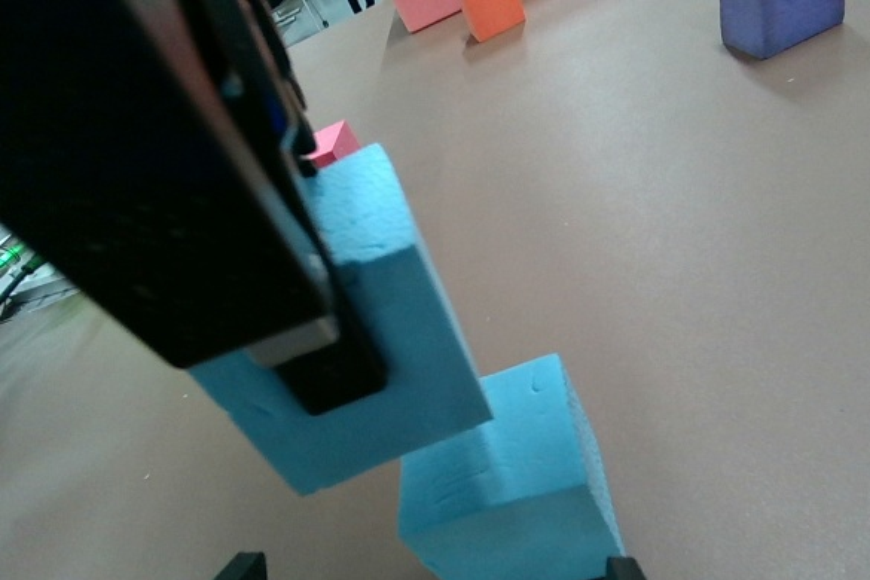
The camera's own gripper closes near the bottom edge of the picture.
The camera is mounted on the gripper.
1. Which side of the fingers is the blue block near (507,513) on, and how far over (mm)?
right: 20
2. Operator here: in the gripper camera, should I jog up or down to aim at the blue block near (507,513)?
up
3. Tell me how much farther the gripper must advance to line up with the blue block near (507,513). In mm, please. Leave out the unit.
15
